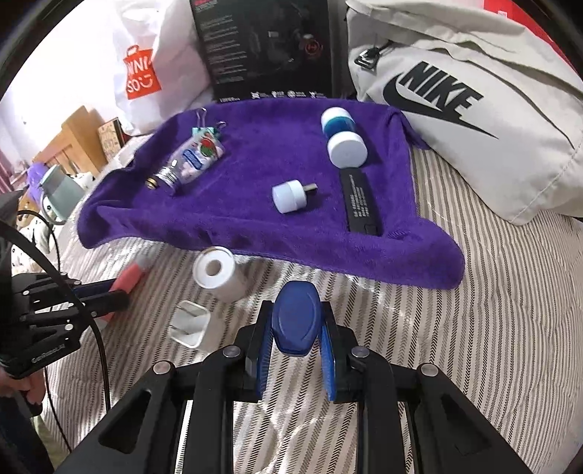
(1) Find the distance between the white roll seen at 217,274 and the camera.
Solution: 14.4 cm
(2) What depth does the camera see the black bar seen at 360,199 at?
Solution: 17.4 cm
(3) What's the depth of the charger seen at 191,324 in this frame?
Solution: 12.2 cm
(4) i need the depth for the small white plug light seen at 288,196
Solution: 17.4 cm
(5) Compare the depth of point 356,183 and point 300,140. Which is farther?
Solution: Point 300,140
